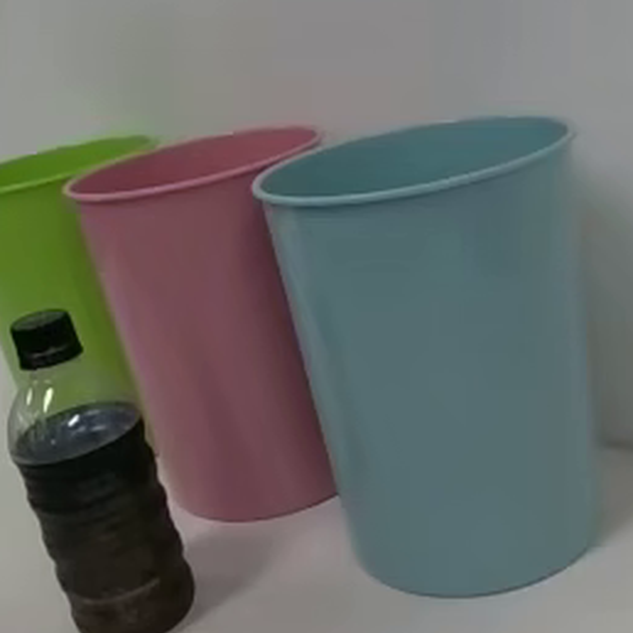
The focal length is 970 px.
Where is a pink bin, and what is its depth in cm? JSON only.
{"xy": [217, 315], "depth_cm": 56.7}
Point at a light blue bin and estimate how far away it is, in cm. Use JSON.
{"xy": [445, 347], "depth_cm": 45.1}
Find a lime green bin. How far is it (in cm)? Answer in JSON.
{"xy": [25, 261], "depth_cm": 65.6}
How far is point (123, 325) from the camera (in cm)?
59.6
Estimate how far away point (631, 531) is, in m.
0.540
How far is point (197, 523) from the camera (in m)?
0.638
